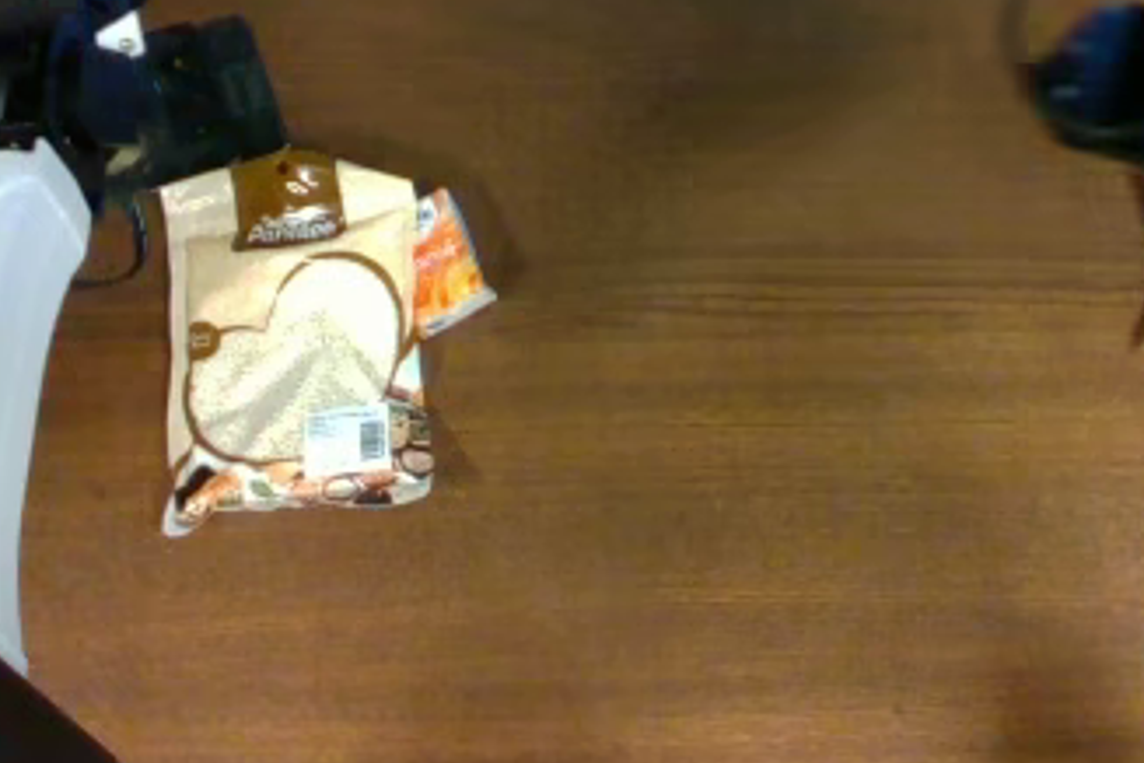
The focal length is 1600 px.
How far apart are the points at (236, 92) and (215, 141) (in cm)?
3.2
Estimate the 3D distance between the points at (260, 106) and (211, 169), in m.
0.039
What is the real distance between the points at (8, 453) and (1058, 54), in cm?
50.1
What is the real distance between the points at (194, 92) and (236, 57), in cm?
3.6
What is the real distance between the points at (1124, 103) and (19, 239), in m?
0.453
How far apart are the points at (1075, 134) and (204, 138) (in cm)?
39.4
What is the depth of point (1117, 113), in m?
0.701
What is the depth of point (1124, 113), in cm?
70.3
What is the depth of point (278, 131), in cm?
74.4
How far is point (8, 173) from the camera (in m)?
0.506
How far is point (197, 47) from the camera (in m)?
0.718
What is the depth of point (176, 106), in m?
0.717
